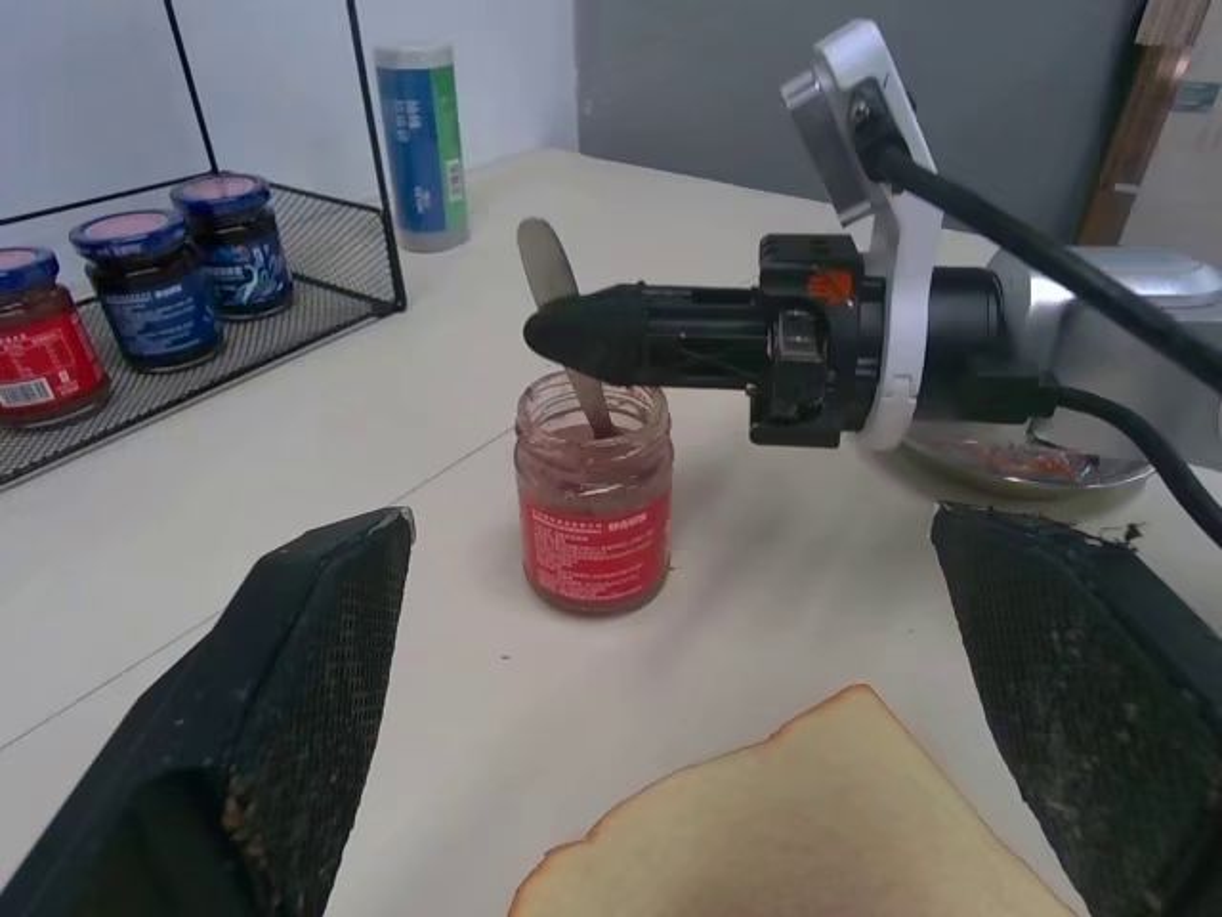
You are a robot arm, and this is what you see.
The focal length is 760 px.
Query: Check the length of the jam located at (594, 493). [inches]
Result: 3.4
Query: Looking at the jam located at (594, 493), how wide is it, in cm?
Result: 5.3
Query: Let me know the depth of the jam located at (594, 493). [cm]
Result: 24.5
